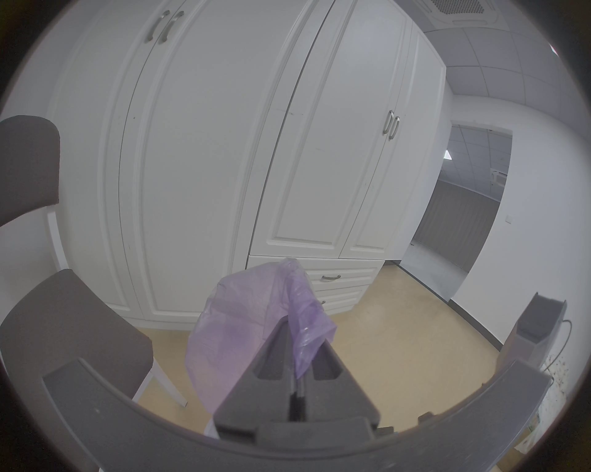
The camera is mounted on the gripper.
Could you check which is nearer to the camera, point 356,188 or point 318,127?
Point 318,127
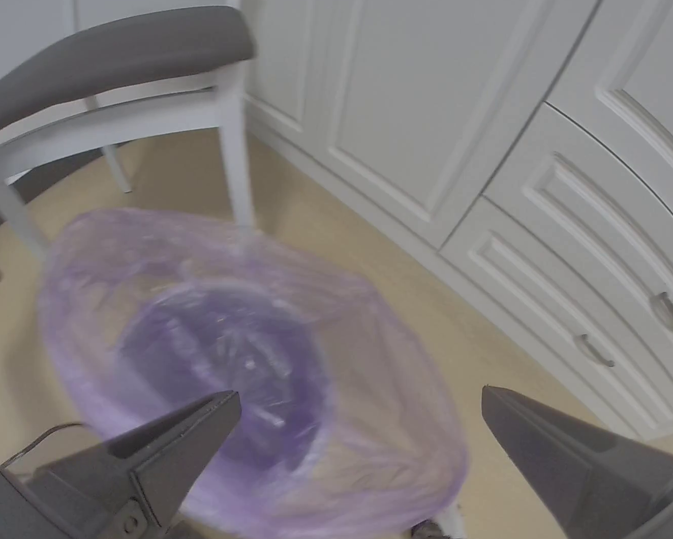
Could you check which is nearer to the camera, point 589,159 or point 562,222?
Point 589,159
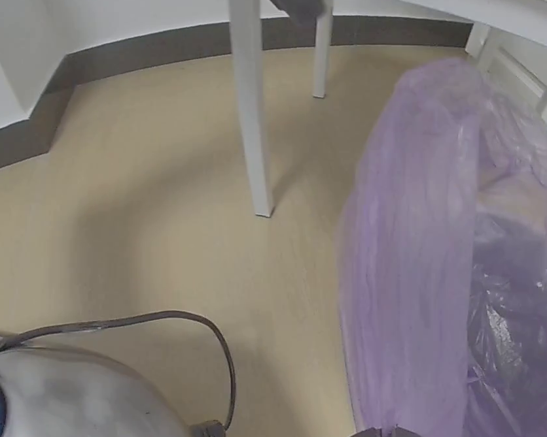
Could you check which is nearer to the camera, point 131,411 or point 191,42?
Point 131,411
